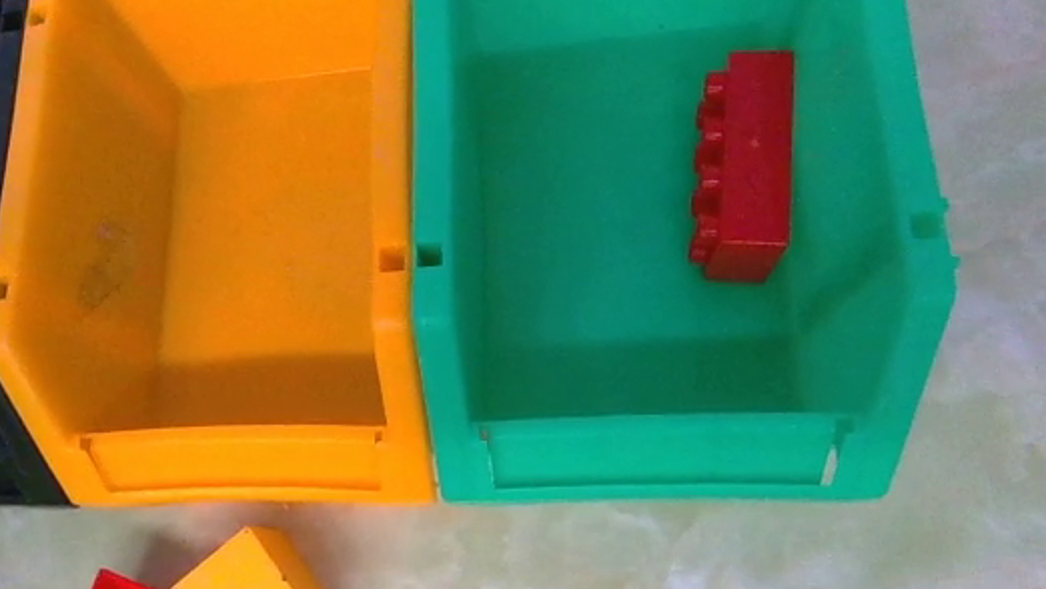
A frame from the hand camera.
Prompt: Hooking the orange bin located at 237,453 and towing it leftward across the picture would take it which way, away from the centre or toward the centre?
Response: away from the centre

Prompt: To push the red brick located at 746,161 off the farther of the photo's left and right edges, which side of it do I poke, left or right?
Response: right

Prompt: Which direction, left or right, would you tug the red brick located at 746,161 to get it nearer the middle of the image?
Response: left

